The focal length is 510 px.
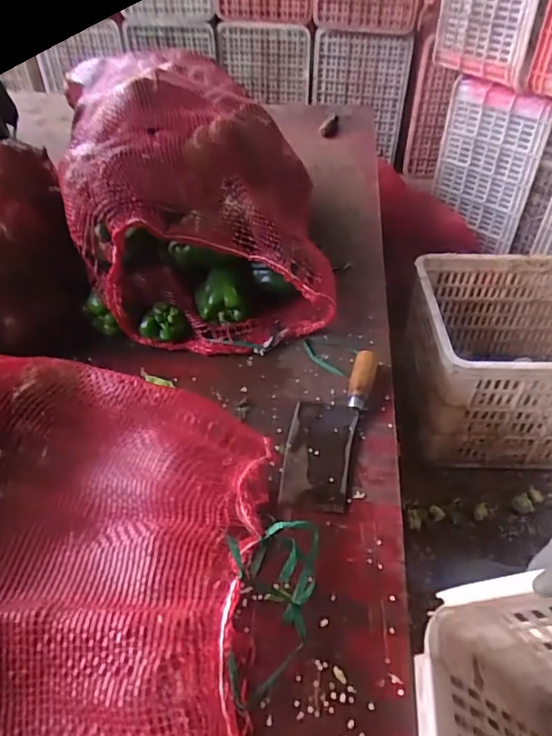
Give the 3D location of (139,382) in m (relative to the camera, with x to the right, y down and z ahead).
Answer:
(-0.159, 0.016, 0.597)

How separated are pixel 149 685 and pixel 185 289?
656 mm

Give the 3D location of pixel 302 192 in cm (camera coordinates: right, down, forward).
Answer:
(5.3, -34.7, 101.3)

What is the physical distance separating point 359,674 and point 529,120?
60.30 inches

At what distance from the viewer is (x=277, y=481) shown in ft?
2.12

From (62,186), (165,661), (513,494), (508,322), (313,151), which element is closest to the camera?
(165,661)

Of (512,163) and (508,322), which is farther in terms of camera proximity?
(512,163)

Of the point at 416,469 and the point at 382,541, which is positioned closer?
the point at 382,541

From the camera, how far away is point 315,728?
45.0cm

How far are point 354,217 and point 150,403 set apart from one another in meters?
0.80

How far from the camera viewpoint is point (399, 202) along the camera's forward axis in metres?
1.68

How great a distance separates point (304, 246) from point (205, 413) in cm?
41.7

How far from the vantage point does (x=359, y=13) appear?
7.743ft

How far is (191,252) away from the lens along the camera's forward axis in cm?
87.0

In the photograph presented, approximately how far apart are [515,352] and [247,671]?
1.17 m

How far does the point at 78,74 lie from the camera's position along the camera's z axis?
1343 mm

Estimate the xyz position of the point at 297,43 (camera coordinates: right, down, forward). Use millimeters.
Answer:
(100, -1528, 2411)

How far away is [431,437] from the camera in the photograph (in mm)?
1113

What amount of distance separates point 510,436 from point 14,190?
101.9 cm

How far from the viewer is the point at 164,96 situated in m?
0.89

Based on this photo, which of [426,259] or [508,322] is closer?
[426,259]

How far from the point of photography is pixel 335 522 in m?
0.60

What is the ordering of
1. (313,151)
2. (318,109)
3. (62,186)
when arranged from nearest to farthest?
(62,186)
(313,151)
(318,109)
